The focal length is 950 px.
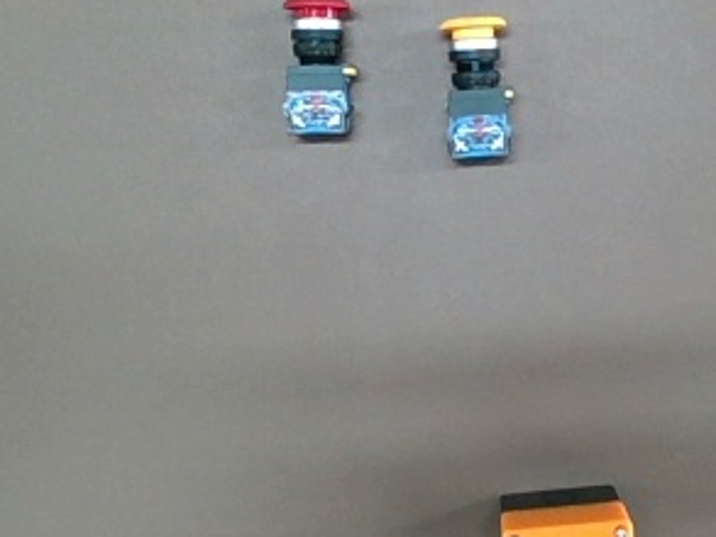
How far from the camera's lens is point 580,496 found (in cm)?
55.8

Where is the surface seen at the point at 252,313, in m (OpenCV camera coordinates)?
(-0.062, 0.027, 0.589)

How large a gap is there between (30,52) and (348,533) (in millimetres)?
351

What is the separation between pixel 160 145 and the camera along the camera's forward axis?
0.586m

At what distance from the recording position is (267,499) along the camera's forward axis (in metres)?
0.599

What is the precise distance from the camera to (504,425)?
57.6 cm

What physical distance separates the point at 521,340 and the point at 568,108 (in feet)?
0.468

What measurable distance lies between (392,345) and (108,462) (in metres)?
0.191

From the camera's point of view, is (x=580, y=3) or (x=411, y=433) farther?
(x=411, y=433)

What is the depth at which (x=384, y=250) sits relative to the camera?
575 mm

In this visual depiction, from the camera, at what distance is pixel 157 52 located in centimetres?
58.0

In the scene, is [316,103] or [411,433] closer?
[316,103]

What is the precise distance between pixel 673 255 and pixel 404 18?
215mm

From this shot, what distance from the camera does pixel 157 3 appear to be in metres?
0.577

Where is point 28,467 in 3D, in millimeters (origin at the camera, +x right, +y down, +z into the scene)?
(-202, 123, 616)

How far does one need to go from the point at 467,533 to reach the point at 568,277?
0.170m

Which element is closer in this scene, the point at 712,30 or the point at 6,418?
the point at 712,30

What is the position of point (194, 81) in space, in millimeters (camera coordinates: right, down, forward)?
(-97, -113, 579)

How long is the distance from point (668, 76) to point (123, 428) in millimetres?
395

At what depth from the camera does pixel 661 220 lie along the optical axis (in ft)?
1.809

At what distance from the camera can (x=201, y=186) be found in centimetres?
58.5
